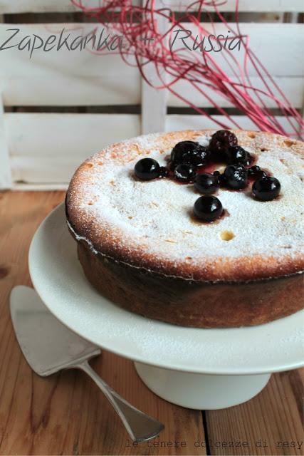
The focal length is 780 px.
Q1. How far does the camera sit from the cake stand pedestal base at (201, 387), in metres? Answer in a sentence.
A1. Along the camera's viewing axis, the cake stand pedestal base at (201, 387) is 0.580 metres out.

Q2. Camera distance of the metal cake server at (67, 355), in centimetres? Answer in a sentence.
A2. Seen from the camera, the metal cake server at (67, 355) lies at a depth of 60.6 centimetres.

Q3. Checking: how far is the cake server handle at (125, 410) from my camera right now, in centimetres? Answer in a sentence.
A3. In this image, the depth of the cake server handle at (125, 410) is roughly 56.2 centimetres.

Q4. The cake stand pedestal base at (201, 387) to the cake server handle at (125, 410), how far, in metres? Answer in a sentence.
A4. Between the cake stand pedestal base at (201, 387) and the cake server handle at (125, 410), the distance is 0.060 metres.

